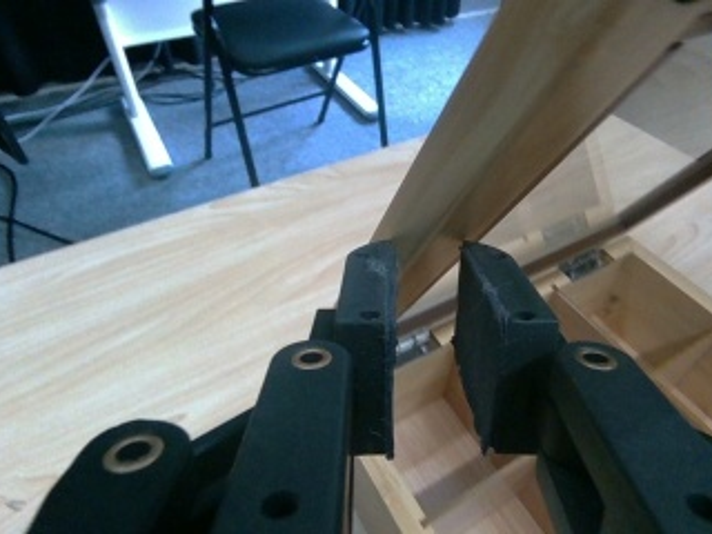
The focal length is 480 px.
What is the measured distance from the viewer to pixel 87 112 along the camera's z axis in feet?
5.756

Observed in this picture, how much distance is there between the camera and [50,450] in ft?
0.947

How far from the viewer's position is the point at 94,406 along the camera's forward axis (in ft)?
1.010

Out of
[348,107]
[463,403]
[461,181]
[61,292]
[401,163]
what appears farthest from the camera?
[348,107]

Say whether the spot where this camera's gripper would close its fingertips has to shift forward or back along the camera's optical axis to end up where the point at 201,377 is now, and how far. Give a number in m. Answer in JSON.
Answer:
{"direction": "forward", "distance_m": 0.210}

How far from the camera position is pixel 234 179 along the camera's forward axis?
148.5 centimetres

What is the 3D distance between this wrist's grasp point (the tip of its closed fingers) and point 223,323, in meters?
0.266

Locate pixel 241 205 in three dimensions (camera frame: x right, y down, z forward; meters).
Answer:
(-0.104, -0.056, 0.447)

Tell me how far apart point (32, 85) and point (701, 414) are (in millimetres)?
2145

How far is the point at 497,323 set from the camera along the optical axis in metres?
0.076

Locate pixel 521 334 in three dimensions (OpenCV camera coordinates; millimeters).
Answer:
(26, 10, 73)

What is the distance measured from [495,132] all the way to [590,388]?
1.80 inches

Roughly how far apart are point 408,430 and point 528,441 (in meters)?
0.223

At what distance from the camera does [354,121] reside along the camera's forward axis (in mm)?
1725

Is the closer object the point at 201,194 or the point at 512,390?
the point at 512,390

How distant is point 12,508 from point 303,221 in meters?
0.275

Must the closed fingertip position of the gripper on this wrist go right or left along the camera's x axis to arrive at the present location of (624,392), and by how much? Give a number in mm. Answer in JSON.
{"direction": "right", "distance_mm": 20}

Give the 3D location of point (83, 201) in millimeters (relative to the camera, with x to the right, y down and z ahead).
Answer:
(-775, -187, 1413)

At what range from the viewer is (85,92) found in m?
1.793

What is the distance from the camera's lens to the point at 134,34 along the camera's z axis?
4.981 feet

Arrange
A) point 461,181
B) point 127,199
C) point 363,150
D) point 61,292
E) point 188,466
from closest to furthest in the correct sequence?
point 188,466
point 461,181
point 61,292
point 127,199
point 363,150

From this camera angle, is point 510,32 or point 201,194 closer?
point 510,32

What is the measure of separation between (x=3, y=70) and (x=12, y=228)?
29.01 inches

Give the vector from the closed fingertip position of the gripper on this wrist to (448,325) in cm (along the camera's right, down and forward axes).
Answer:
(3.5, 2.4, 14.7)

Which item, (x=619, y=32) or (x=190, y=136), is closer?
(x=619, y=32)

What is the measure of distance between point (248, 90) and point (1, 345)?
1.717 meters

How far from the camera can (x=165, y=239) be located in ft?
1.362
